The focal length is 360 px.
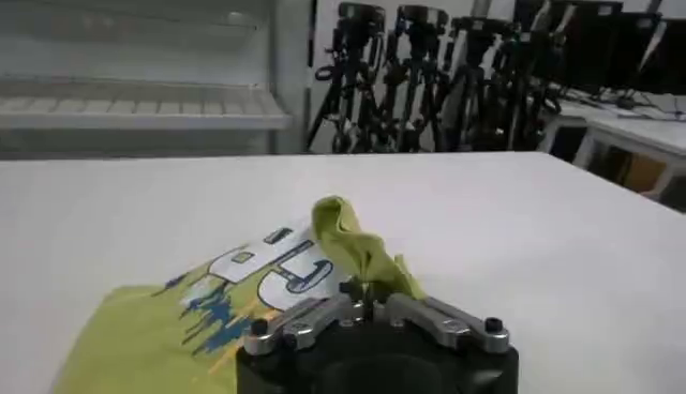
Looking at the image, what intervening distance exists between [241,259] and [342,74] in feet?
3.33

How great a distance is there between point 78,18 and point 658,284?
1.48 metres

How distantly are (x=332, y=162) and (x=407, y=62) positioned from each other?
0.86m

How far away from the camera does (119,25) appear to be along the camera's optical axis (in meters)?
1.10

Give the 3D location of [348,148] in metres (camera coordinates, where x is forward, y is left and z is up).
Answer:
(1.221, -0.017, 0.183)

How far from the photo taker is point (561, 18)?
1.56 metres

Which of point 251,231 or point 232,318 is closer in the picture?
point 232,318

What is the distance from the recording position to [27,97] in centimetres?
90.7

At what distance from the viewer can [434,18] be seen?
48.68 inches

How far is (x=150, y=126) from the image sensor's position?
3.033 ft

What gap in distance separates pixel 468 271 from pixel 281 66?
0.97 meters

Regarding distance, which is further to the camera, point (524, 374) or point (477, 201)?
point (477, 201)

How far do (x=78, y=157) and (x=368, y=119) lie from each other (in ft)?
3.22

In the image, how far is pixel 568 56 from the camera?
1.59m

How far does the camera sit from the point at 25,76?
106.5 cm

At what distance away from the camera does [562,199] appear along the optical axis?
598 millimetres

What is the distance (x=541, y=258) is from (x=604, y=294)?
7.1 centimetres

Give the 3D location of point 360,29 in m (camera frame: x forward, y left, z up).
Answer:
(1.099, -0.052, 0.537)

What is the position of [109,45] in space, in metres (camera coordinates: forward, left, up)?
(1.110, 0.741, 0.494)

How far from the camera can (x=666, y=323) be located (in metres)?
0.35

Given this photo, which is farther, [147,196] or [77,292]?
[147,196]

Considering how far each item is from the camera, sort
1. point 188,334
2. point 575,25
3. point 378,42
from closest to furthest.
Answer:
point 188,334, point 378,42, point 575,25

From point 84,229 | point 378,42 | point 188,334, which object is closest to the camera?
point 188,334
